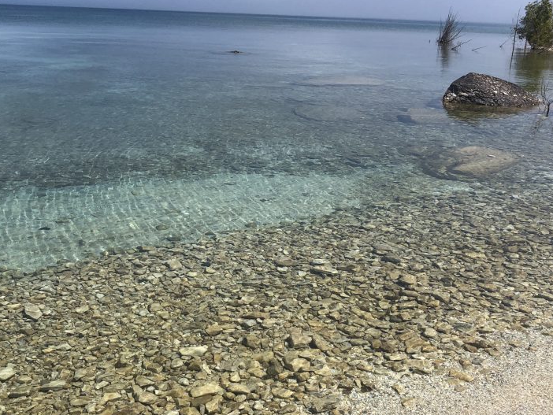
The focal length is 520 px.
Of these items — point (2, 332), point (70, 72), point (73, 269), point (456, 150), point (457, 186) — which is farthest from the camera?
point (70, 72)

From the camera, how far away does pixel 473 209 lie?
388 inches

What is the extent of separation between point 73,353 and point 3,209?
506 cm

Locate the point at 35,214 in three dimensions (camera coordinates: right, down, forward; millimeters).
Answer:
(-4320, 127, 9028)

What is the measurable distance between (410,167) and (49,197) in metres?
8.09

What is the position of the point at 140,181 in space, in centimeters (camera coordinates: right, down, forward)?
(-292, -56, 1098)

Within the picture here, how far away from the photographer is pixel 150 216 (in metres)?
9.09

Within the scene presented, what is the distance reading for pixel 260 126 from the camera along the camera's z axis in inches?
641

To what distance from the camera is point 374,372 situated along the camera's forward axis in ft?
16.9

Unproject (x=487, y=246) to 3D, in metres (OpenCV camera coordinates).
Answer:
(3.27, 0.61, 8.25)

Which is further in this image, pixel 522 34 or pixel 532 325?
pixel 522 34

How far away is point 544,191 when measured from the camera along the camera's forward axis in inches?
432

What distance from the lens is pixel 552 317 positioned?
6.23m

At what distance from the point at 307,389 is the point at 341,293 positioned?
199cm

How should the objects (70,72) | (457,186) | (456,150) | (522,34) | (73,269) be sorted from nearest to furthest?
1. (73,269)
2. (457,186)
3. (456,150)
4. (70,72)
5. (522,34)

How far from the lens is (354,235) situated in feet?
28.1

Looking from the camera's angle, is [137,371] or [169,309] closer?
[137,371]

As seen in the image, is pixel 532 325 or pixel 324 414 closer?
pixel 324 414

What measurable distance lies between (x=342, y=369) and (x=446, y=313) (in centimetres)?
178

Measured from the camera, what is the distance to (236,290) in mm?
6708

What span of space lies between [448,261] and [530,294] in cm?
121

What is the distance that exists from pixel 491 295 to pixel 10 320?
5.89 meters

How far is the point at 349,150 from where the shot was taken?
13.9 m
